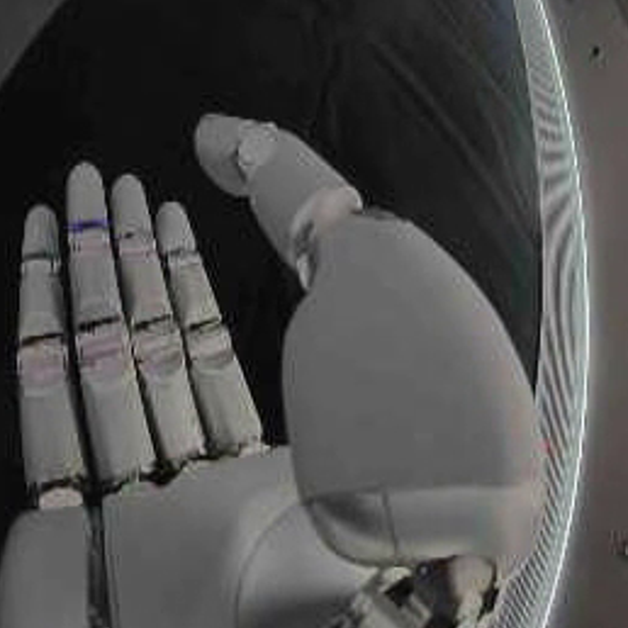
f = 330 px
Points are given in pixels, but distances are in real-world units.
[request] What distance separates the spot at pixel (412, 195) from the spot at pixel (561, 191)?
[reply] 137.2 cm.
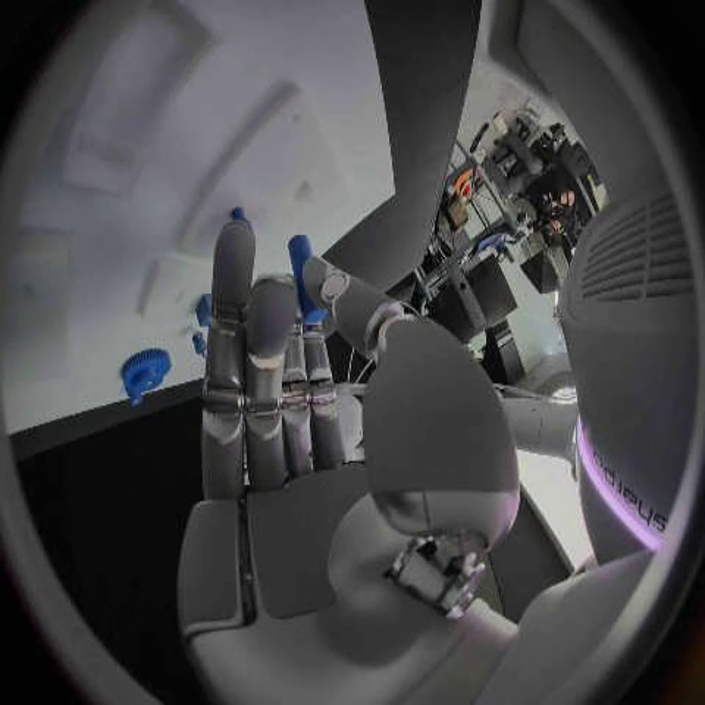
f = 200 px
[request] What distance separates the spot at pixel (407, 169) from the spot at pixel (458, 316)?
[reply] 110.3 cm.
